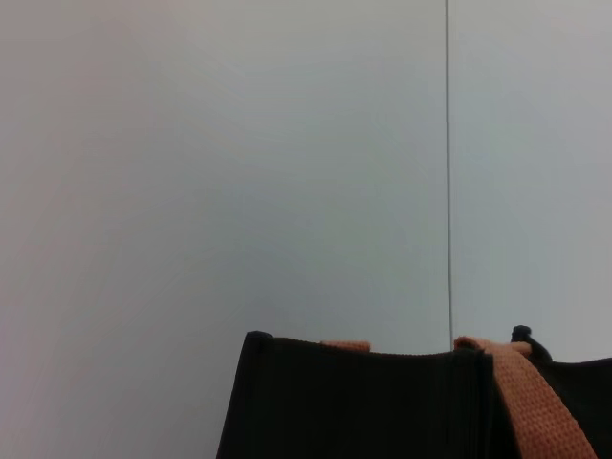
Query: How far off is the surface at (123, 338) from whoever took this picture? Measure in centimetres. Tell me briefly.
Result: The surface at (123, 338) is at a depth of 47.8 cm.
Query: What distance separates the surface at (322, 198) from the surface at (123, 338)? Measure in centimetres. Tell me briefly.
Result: The distance of the surface at (322, 198) from the surface at (123, 338) is about 21.3 cm.
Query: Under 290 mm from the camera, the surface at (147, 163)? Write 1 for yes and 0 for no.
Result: 0
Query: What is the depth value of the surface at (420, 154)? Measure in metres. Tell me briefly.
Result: The surface at (420, 154) appears at a camera distance of 0.581 m.
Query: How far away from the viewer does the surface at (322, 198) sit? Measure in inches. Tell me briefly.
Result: In camera coordinates, the surface at (322, 198) has a depth of 21.4 in.
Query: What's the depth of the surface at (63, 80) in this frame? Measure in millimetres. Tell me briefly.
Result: The camera is separated from the surface at (63, 80) by 481 mm.
